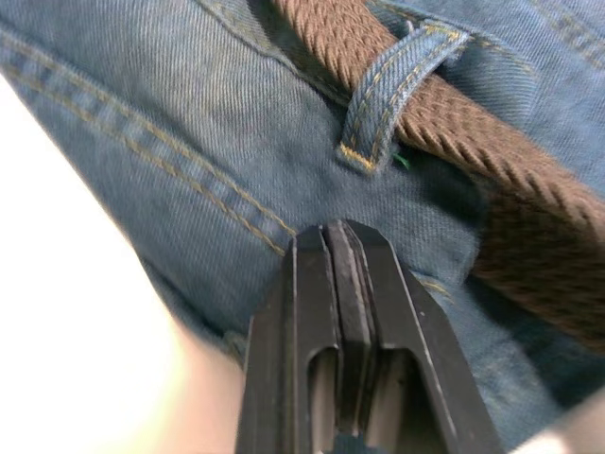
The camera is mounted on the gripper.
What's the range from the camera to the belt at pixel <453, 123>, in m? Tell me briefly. The depth of the belt at pixel <453, 123> is 0.091 m.
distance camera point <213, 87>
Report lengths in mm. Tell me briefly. The depth of point <213, 87> is 103 mm.
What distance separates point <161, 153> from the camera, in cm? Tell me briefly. The z-distance from the camera to point <161, 153> is 10.2 cm.
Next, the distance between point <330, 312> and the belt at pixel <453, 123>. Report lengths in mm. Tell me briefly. The Euclidean distance from point <330, 312> to the belt at pixel <453, 123> measures 60 mm.
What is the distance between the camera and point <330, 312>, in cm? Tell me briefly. The distance from the camera to point <330, 312> is 6.1 cm.
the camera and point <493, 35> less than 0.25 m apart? yes
